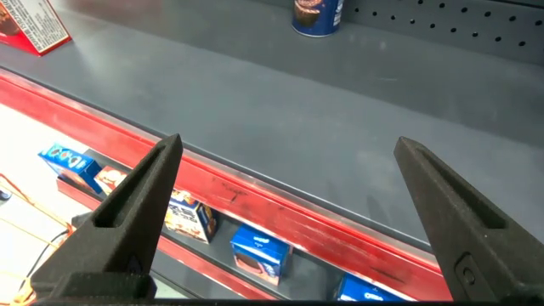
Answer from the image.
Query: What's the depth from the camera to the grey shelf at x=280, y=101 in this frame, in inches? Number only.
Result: 12.0
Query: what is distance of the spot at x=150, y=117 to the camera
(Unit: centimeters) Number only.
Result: 28.3
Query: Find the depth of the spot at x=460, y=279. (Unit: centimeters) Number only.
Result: 8.1
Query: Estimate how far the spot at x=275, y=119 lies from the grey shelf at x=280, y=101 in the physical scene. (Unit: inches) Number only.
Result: 1.1
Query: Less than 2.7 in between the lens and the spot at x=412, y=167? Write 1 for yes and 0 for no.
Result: 0
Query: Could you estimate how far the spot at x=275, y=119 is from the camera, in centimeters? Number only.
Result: 28.8
